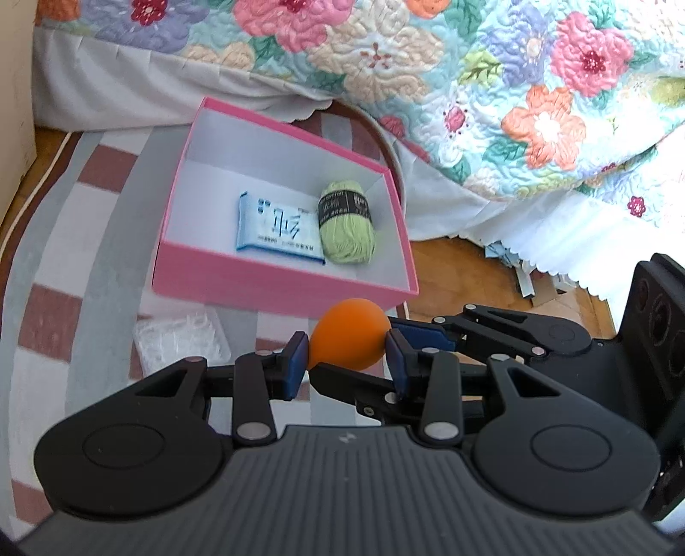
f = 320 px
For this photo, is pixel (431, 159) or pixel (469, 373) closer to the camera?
Pixel (469, 373).

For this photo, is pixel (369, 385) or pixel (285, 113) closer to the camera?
Pixel (369, 385).

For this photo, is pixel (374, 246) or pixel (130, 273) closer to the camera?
Pixel (130, 273).

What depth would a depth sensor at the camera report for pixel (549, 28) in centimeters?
29 centimetres.

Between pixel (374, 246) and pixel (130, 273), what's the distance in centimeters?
32 centimetres.

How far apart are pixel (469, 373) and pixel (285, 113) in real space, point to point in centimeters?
48 centimetres.

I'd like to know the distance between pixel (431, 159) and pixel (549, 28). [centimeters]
29 centimetres.

